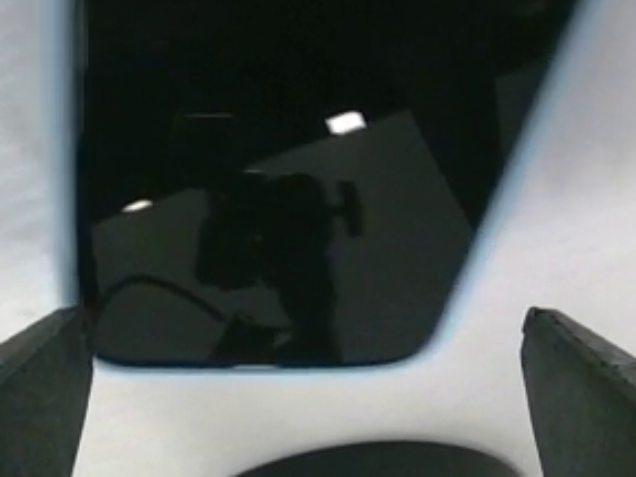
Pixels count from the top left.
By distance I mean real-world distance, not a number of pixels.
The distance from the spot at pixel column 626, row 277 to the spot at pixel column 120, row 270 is 11 cm.
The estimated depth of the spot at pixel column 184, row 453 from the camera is 21 cm.
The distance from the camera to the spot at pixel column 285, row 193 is 15 cm.
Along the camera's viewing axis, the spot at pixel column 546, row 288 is 19 cm out.
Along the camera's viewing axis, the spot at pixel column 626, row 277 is 19 cm out.
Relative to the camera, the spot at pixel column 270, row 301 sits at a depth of 17 cm.
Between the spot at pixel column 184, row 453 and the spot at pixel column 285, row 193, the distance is 9 cm.
